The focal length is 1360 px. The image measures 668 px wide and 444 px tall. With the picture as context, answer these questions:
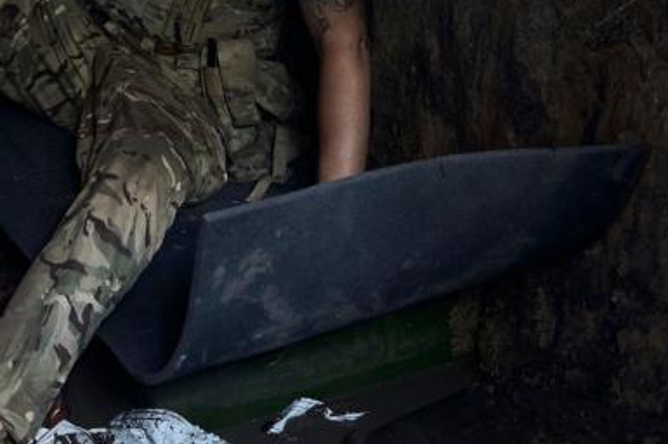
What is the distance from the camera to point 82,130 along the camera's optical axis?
3.89 m

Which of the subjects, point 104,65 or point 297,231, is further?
point 104,65

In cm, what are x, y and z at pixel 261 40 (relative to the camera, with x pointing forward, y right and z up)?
(413, -22, 55)

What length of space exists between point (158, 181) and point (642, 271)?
126 centimetres

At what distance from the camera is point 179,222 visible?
3.89 meters

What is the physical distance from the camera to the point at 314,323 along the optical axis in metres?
3.27

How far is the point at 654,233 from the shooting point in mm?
3108

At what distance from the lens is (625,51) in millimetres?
3202

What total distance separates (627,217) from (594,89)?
0.34 m

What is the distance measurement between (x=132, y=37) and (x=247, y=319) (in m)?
1.26

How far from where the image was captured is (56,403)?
11.8 ft

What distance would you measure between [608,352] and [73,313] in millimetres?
1262

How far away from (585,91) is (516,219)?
40 centimetres

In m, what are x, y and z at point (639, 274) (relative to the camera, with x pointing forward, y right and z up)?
(3.15, 0.69, -0.12)

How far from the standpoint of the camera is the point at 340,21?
3.85 m

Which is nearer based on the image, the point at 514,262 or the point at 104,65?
the point at 514,262

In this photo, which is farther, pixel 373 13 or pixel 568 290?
pixel 373 13

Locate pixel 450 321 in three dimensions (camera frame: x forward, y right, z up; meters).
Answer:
(3.76, 0.32, -0.27)

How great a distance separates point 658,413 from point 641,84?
2.44 feet

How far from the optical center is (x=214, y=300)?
3.08m

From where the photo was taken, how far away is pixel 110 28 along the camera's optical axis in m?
4.09
